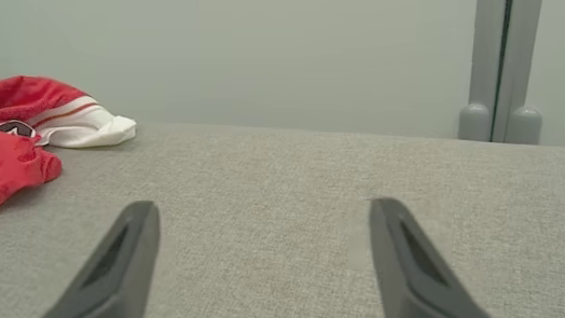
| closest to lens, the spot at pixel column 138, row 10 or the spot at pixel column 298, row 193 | the spot at pixel column 298, row 193 |
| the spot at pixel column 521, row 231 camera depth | 33.7 centimetres |
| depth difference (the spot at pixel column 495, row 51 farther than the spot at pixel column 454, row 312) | 65.4 centimetres |
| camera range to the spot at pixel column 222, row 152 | 46.7 centimetres |
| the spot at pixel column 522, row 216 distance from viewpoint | 35.1 centimetres |
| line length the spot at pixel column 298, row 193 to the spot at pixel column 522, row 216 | 14.9 centimetres |
